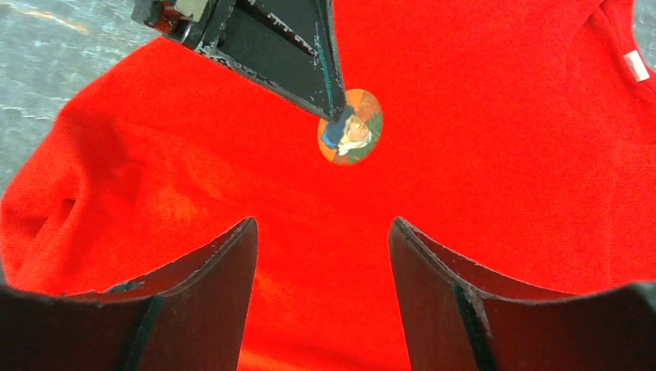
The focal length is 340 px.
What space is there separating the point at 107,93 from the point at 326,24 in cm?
21.7

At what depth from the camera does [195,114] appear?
0.27m

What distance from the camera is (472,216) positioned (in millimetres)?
277

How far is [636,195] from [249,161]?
328mm

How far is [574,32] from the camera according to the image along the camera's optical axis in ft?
0.96

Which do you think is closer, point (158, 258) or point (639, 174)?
point (158, 258)

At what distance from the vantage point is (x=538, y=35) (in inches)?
11.47

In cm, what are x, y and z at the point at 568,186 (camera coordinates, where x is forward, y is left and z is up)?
(28.2, -20.6, 0.0)

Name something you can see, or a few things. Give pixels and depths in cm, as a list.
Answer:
- brooch (352, 127): 18.4 cm

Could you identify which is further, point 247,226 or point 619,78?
point 619,78

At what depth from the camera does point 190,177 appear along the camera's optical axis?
0.27 m

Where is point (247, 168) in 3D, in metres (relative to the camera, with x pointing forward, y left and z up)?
(0.270, 0.064, 0.014)

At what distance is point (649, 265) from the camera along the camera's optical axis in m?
0.28

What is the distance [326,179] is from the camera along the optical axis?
27.4cm

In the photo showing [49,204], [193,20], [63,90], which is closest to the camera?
[193,20]

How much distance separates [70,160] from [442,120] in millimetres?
289

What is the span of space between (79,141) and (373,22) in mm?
254

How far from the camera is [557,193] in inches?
11.07
